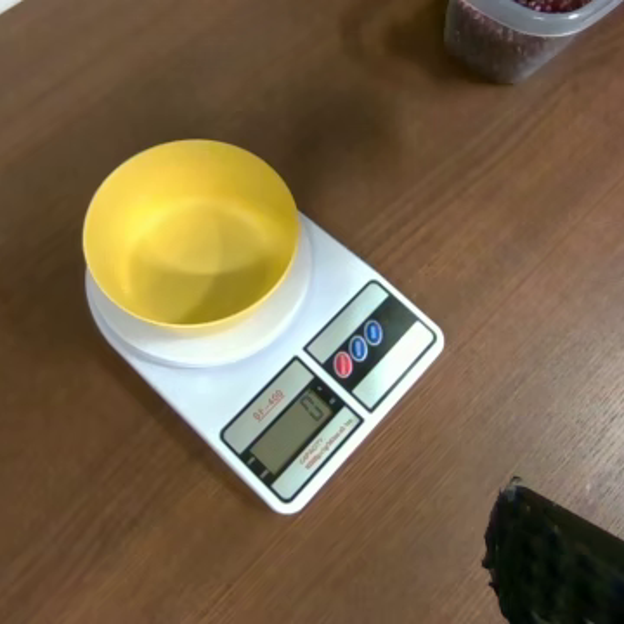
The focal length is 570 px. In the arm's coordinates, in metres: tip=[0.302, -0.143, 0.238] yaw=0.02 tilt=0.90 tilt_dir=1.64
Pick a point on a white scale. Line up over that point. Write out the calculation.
White scale: at (283, 387)
Going straight down, the gripper lands at: (260, 558)
Offset right in the picture ≈ 0.015 m
Offset up in the picture ≈ 0.094 m
Picture right, in the arm's axes = (cos(yaw), sin(yaw)) = (cos(0.02), sin(0.02)) = (1.000, 0.020)
Picture up, in the arm's axes = (-sin(yaw), cos(yaw)) = (-0.020, 1.000)
Move = offset right × picture right + offset up × picture up = 0.015 × (1.000, 0.020) + 0.094 × (-0.020, 1.000) = (0.013, 0.094) m
Goal = tip + move = (0.302, -0.143) + (0.013, 0.094) = (0.315, -0.049) m
Length of the move = √(0.013² + 0.094²) = 0.095 m
Lined up before moving (within 0.02 m)? 0.095 ≥ 0.02, so no
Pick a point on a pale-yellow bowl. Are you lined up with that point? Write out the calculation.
Pale-yellow bowl: at (191, 231)
Going straight down, the gripper lands at: (260, 558)
Offset right in the picture ≈ -0.041 m
Offset up in the picture ≈ 0.189 m
Picture right, in the arm's axes = (cos(yaw), sin(yaw)) = (cos(0.02), sin(0.02)) = (1.000, 0.020)
Picture up, in the arm's axes = (-sin(yaw), cos(yaw)) = (-0.020, 1.000)
Move = offset right × picture right + offset up × picture up = -0.041 × (1.000, 0.020) + 0.189 × (-0.020, 1.000) = (-0.045, 0.188) m
Goal = tip + move = (0.302, -0.143) + (-0.045, 0.188) = (0.257, 0.045) m
Length of the move = √((-0.045)² + 0.188²) = 0.193 m
Lined up (within 0.02 m)? 0.193 ≥ 0.02, so no
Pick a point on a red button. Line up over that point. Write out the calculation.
Red button: at (342, 363)
Going straight down, the gripper lands at: (260, 558)
Offset right in the picture ≈ 0.051 m
Offset up in the picture ≈ 0.109 m
Picture right, in the arm's axes = (cos(yaw), sin(yaw)) = (cos(0.02), sin(0.02)) = (1.000, 0.020)
Picture up, in the arm's axes = (-sin(yaw), cos(yaw)) = (-0.020, 1.000)
Move = offset right × picture right + offset up × picture up = 0.051 × (1.000, 0.020) + 0.109 × (-0.020, 1.000) = (0.049, 0.110) m
Goal = tip + move = (0.302, -0.143) + (0.049, 0.110) = (0.351, -0.033) m
Length of the move = √(0.049² + 0.110²) = 0.120 m
Lined up before moving (within 0.02 m)? 0.120 ≥ 0.02, so no
